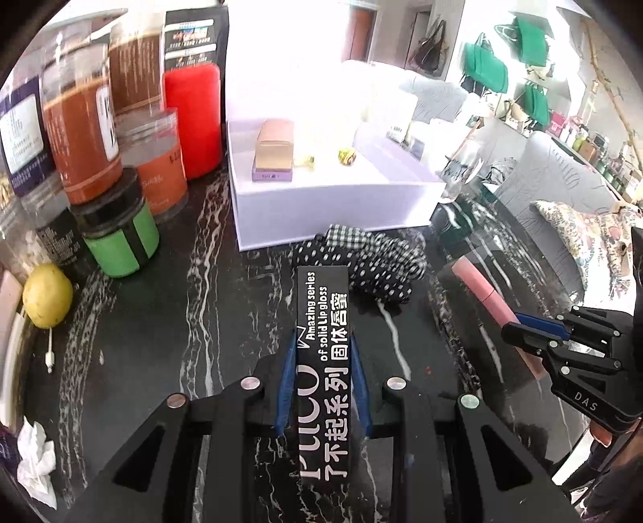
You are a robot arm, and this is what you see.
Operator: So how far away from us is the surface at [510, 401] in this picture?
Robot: Around 142 mm.
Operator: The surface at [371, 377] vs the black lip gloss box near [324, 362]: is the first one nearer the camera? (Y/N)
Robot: Y
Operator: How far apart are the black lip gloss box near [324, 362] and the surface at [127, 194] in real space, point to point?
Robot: Estimated: 183 mm.
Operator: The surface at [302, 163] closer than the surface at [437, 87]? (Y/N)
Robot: Y
